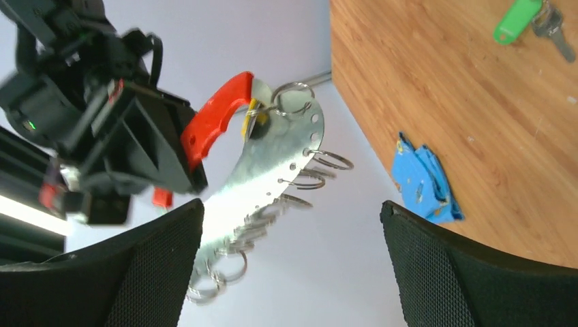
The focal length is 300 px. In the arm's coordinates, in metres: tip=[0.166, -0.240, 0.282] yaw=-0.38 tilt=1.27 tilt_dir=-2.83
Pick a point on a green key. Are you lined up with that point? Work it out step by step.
Green key: at (519, 19)
Spot straight below the gripper: right of the picture
Offset right in the picture ~ -0.076 m
Offset up in the picture ~ -0.118 m
Picture right, in the arm's axes = (cos(yaw), sin(yaw)) = (cos(-0.38), sin(-0.38)) = (0.929, -0.371)
Picture up, in the arm's axes = (-sin(yaw), cos(yaw)) = (0.371, 0.929)
Move = offset right * picture right + offset up * picture up = -0.076 * (0.929, -0.371) + (-0.118) * (0.371, 0.929) = (-0.114, -0.081) m
Goal = tip + move = (0.166, -0.240) + (-0.114, -0.081) = (0.052, -0.321) m
Length of the move = sqrt((-0.114)**2 + (-0.081)**2) = 0.140 m
Lined up (within 0.02 m)? 0.140 >= 0.02, so no
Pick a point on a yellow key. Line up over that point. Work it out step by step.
Yellow key: at (254, 114)
Spot straight below the gripper: right of the picture
Offset right in the picture ~ -0.052 m
Offset up in the picture ~ -0.010 m
Picture right, in the arm's axes = (cos(yaw), sin(yaw)) = (cos(-0.38), sin(-0.38)) = (0.929, -0.371)
Picture up, in the arm's axes = (-sin(yaw), cos(yaw)) = (0.371, 0.929)
Move = offset right * picture right + offset up * picture up = -0.052 * (0.929, -0.371) + (-0.010) * (0.371, 0.929) = (-0.052, 0.010) m
Goal = tip + move = (0.166, -0.240) + (-0.052, 0.010) = (0.114, -0.230) m
Length of the move = sqrt((-0.052)**2 + 0.010**2) = 0.053 m
Lined up before the move (within 0.02 m)? 0.053 >= 0.02, so no
